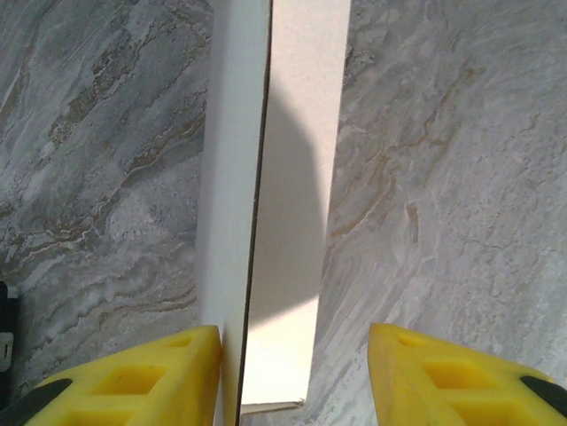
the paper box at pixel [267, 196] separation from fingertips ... 4.2 cm
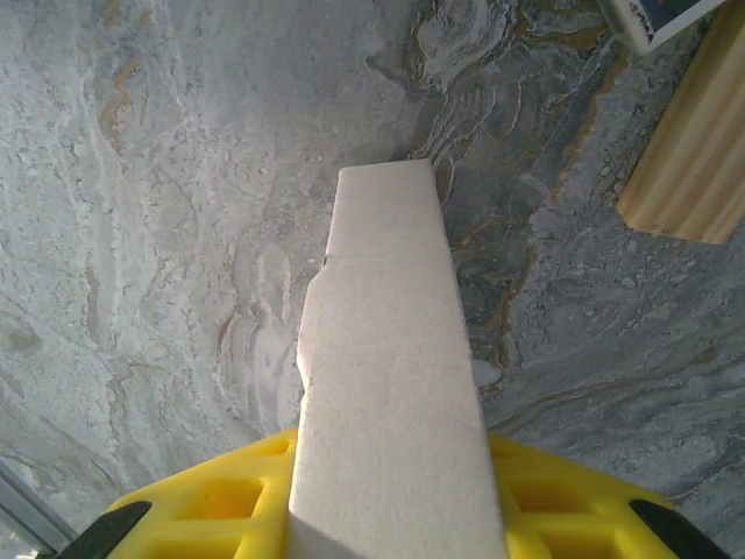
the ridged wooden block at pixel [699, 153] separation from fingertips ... 11.1 cm
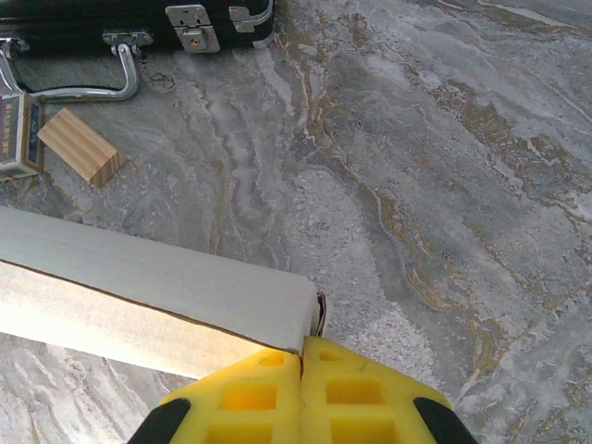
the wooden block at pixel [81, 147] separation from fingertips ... 23.6 cm
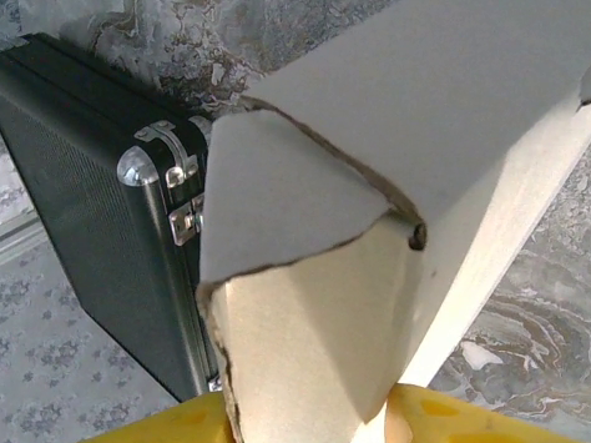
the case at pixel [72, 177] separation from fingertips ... 27.9 cm
